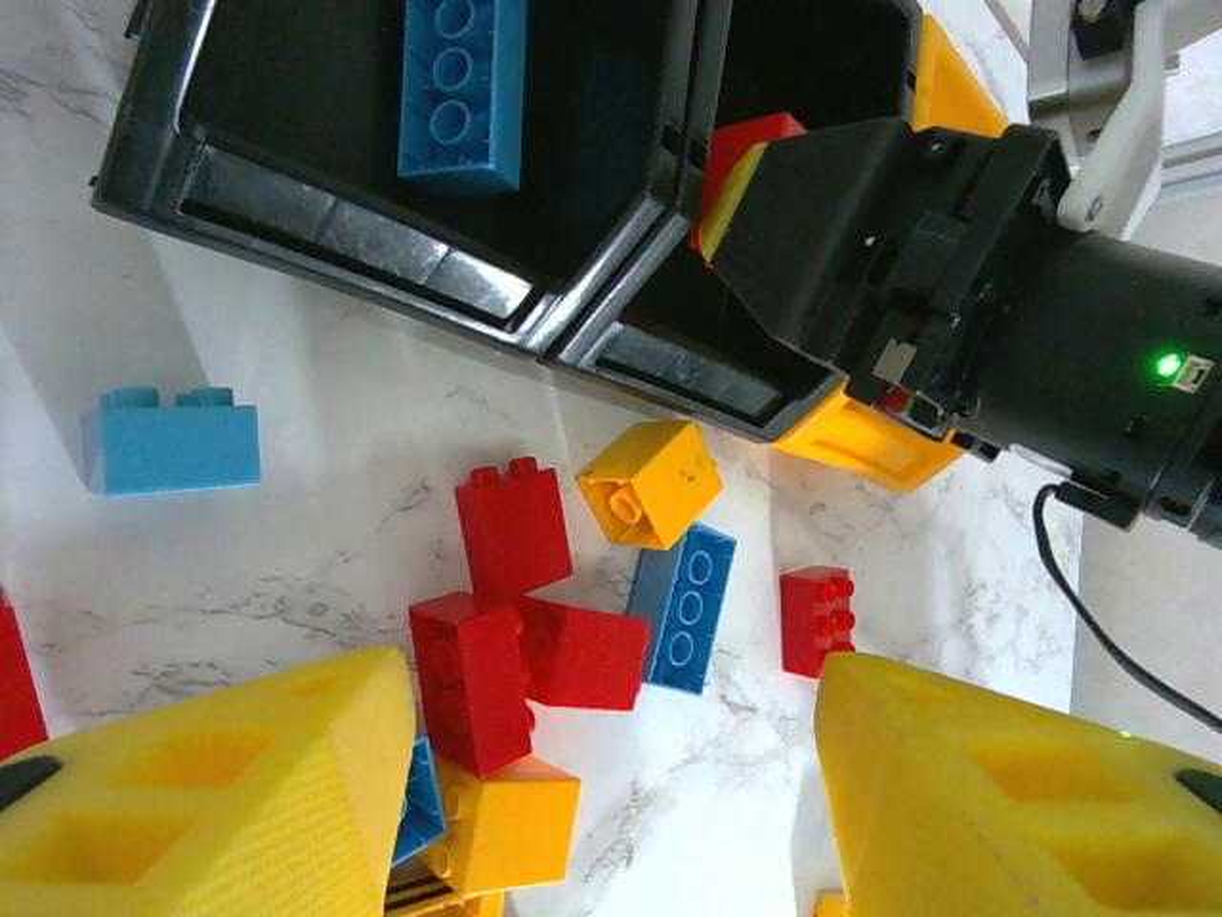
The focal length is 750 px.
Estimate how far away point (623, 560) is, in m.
0.296
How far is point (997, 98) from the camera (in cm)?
54.2
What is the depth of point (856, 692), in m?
0.081
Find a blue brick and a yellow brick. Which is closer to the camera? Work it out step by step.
Blue brick: at (464, 46), depth ~ 21.7 cm
Yellow brick: at (655, 478), depth ~ 26.4 cm
Compare the depths: 21.7 < 26.4
Closer: blue brick
